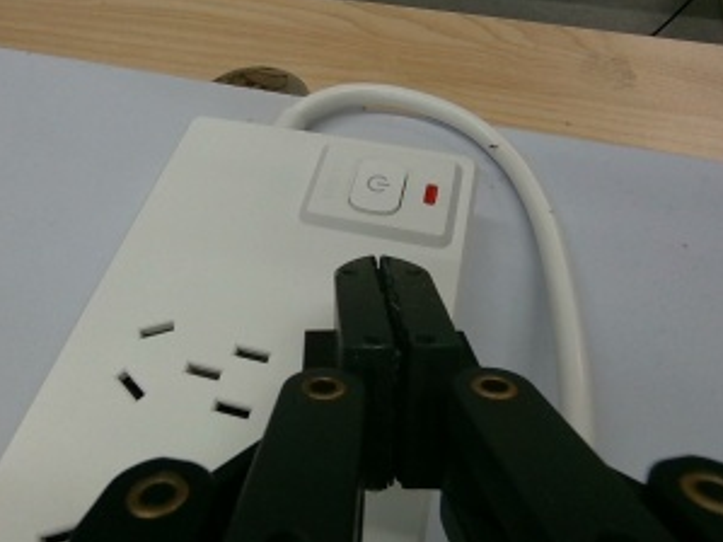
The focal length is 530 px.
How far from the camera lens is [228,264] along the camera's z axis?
0.13 meters

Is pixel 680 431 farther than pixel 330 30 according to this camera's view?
No

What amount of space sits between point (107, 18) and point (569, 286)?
0.26m

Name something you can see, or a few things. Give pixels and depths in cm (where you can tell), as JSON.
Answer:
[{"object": "small red light", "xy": [429, 197], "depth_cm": 13.7}, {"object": "white cord", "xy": [535, 209]}]

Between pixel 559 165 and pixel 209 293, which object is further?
pixel 559 165

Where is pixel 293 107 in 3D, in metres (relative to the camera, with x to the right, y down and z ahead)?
(-0.023, -0.056, 0.178)

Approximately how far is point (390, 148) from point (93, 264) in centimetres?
9.6

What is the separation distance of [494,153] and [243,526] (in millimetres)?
152

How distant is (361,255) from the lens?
129mm

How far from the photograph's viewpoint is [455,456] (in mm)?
72

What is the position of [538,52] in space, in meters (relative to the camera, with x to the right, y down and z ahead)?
(0.081, -0.101, 0.244)

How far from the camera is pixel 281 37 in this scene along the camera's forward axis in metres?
0.25

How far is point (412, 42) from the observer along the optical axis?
0.814 ft

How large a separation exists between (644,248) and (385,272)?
10.1cm

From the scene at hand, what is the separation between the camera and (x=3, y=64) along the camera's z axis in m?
0.21

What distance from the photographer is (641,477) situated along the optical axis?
125 millimetres

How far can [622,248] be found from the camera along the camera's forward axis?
0.16 metres
